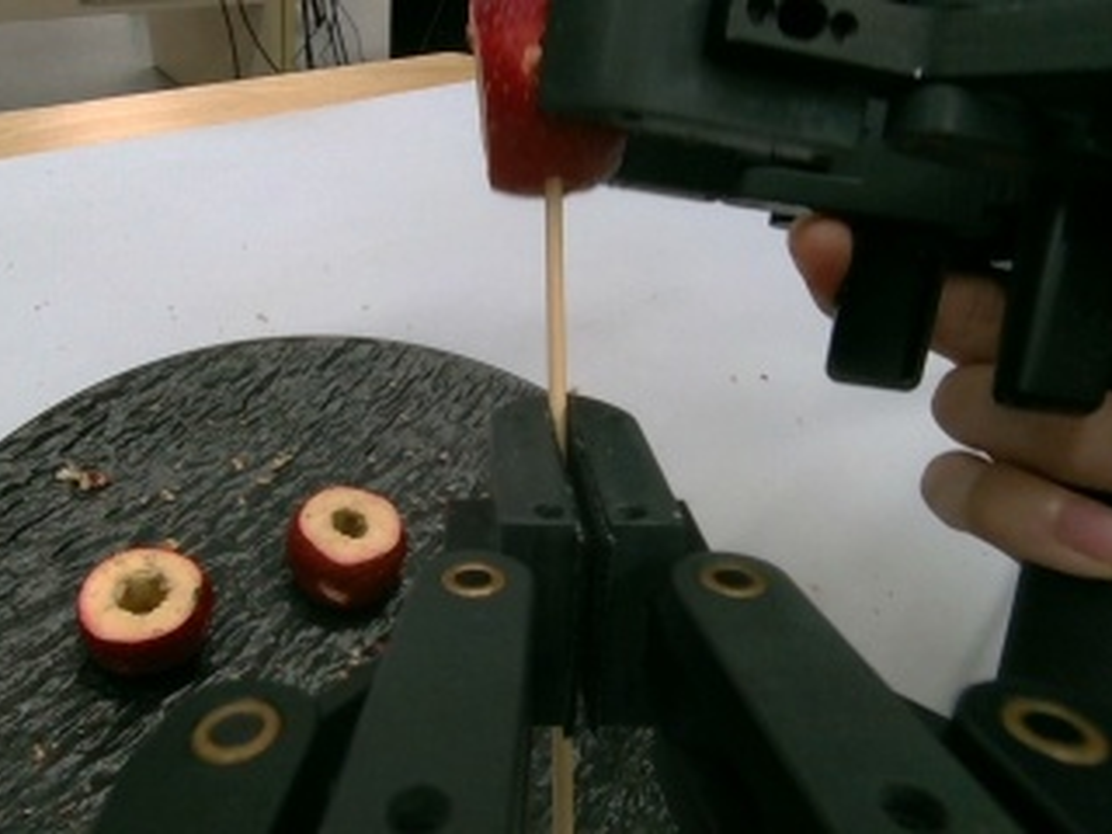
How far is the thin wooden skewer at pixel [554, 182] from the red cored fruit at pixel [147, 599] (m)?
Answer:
about 0.137 m
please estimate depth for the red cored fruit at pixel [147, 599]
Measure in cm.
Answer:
about 17.7 cm
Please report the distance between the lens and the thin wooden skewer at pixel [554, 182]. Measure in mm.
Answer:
about 106 mm
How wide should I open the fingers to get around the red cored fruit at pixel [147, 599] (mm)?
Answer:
about 28 mm
